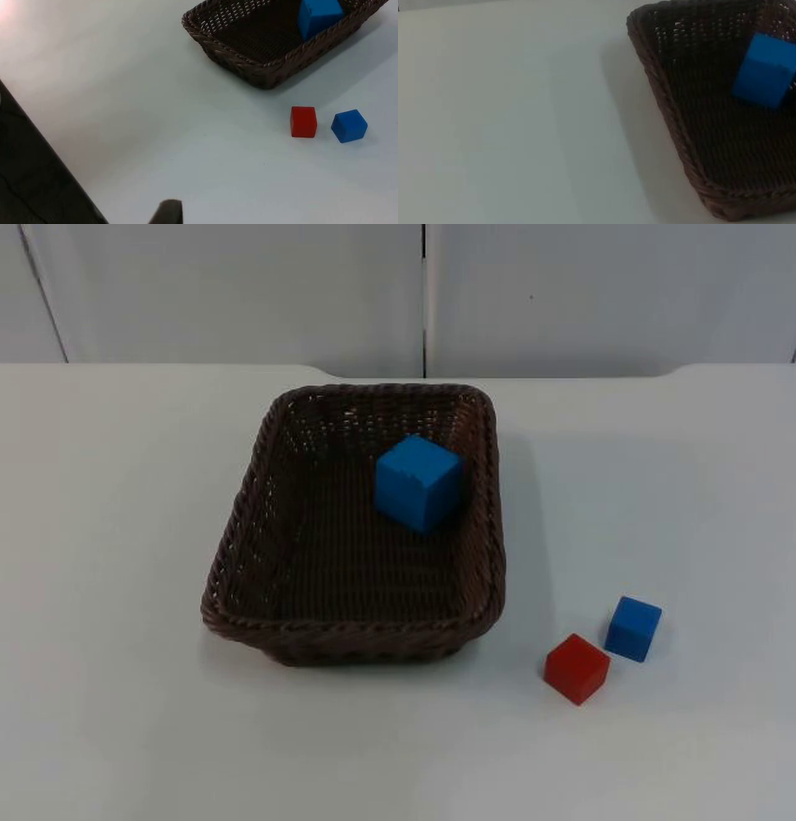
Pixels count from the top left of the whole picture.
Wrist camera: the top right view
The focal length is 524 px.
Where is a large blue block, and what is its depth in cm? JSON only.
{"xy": [768, 70], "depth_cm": 52.6}
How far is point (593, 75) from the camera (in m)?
0.63
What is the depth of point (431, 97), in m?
0.61
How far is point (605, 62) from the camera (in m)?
0.64
